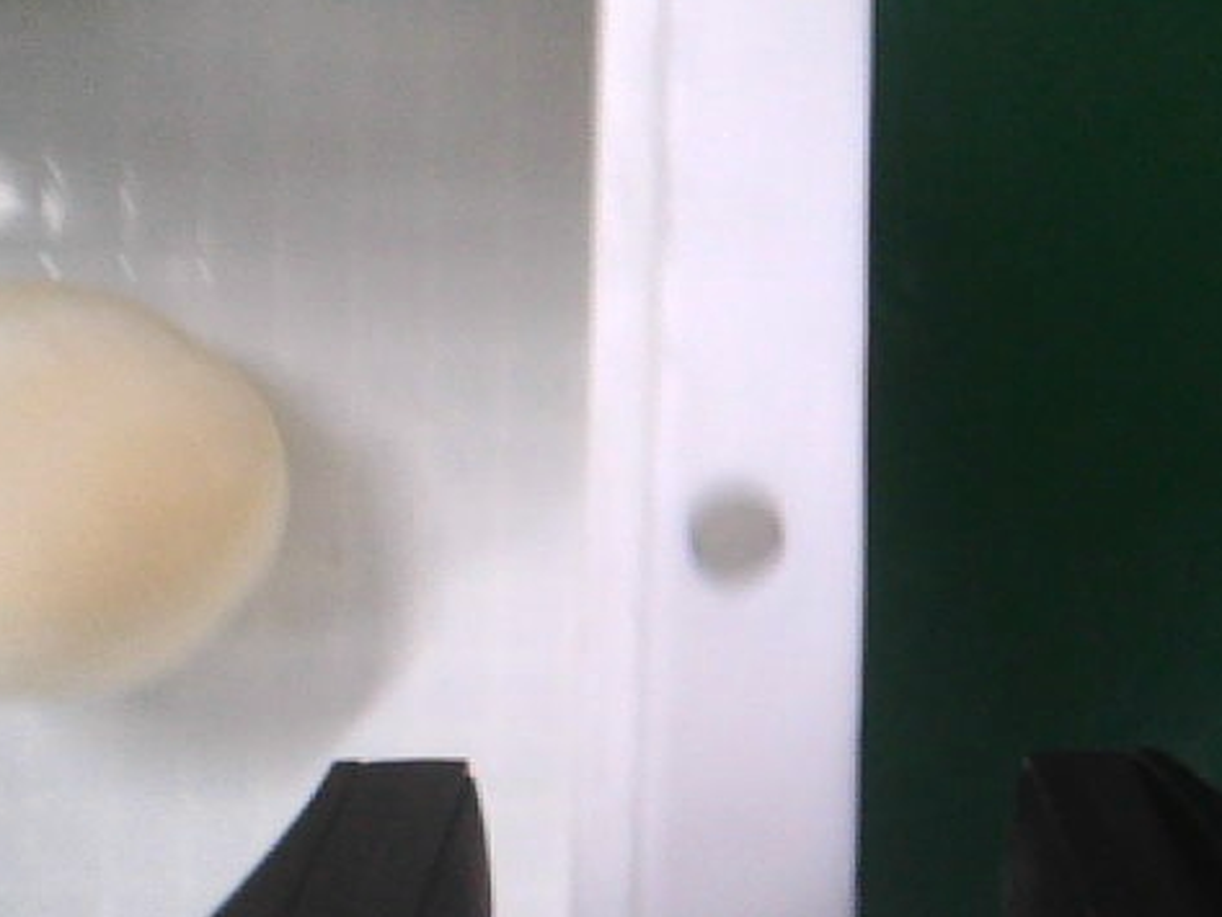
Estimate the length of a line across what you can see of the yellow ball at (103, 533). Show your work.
True size ≈ 7.7 cm
Edges: (103, 295), (103, 693)
Size in the image = 693 - 295 = 398 px
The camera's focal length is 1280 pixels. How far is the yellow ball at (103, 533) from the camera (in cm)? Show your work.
Distance from the camera = focal length · true size / size in the image = 1280 · 7.7 / 398 = 24.8 cm
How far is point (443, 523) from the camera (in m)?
0.30
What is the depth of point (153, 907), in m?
0.30
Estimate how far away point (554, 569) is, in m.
0.30
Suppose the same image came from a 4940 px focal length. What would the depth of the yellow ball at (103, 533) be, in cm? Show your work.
Distance from the camera = focal length · true size / size in the image = 4940 · 7.7 / 398 = 95.6 cm
